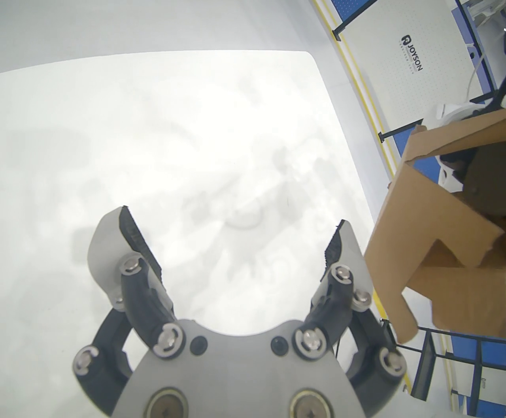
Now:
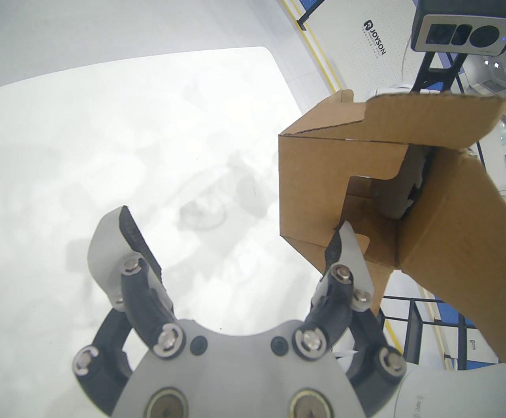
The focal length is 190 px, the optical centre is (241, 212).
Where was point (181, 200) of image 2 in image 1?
[215, 198]
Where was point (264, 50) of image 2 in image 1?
[306, 55]
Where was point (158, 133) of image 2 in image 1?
[199, 124]
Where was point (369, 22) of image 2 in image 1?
[407, 37]
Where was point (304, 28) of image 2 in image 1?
[339, 39]
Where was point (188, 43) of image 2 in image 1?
[224, 45]
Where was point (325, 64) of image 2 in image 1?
[357, 76]
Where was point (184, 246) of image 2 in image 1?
[213, 249]
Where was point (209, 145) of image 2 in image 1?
[248, 143]
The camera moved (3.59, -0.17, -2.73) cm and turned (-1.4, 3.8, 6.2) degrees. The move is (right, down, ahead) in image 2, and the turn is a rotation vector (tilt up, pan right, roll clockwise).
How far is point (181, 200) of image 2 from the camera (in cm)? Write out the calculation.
In image 1: (215, 198)
Lens distortion: small
Without the rotation = (215, 198) rotated by (1.4, -3.8, -6.2) degrees = (200, 197)
Parallax in x = 200 - 181 = 19 px
Pixels from centre = 200 - 241 = -41 px
Depth = (focal length * move right - pixels from centre * move ahead) / parallax = (190 * 3.59 - (-41) * (-2.73)) / 19 = (682.1 - 111.93) / 19 = 570.17 / 19 = 30.0 cm
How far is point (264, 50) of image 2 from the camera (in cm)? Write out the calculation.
In image 1: (306, 55)
Lens distortion: too large to triangulate
Depth ~ 51.4 cm
